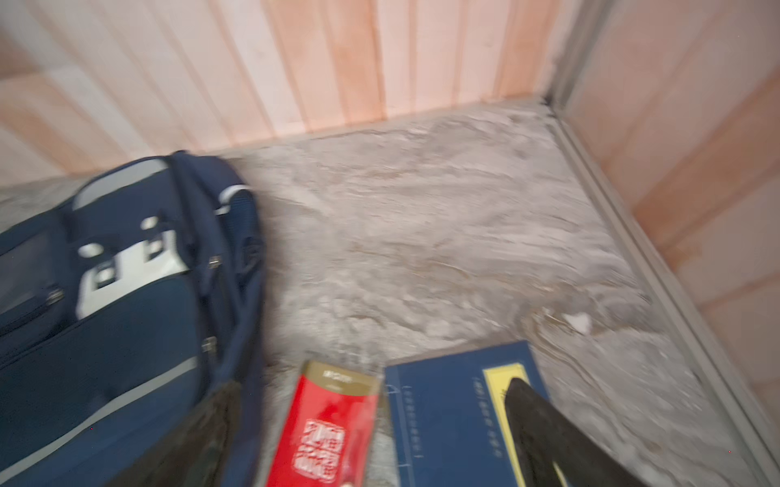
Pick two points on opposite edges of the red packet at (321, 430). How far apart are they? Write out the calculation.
Physical size ≈ 7.8 cm
Endpoints: (285, 422), (370, 443)
Size in pixels = √((370 - 285)² + (443 - 422)²) = 88 px
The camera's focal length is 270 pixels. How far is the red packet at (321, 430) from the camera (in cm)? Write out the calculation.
Distance from the camera = focal length × physical size / size in pixels = 270 × 7.8 / 88 = 23.9 cm
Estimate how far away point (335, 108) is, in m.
0.465
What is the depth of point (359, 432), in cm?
23.6
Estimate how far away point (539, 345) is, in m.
0.254
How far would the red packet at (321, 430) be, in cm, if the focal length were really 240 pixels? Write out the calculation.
Distance from the camera = focal length × physical size / size in pixels = 240 × 7.8 / 88 = 21.3 cm
